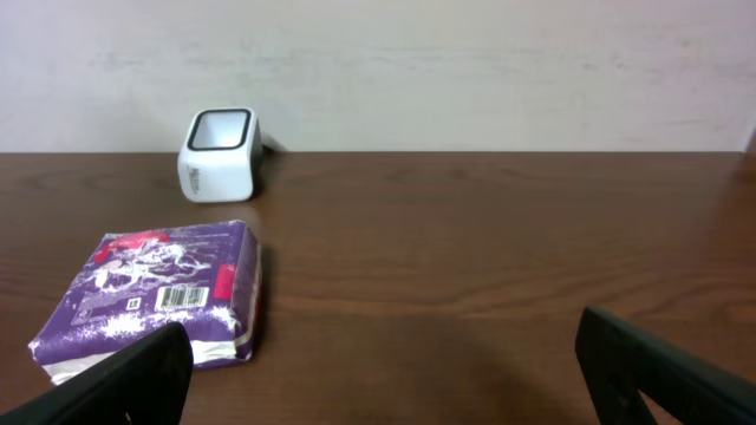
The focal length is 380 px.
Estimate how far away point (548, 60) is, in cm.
53.0
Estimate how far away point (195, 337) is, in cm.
24.5
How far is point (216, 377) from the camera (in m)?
0.27
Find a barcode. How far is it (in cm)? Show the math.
Position in the image: (177, 296)
Edge pixels: (157, 298), (206, 298)
Apparent span = 206 - 157 = 49 px
Real span: about 3.4 cm
Depth = focal length * real span / apparent span = 380 * 3.4 / 49 = 26.4 cm
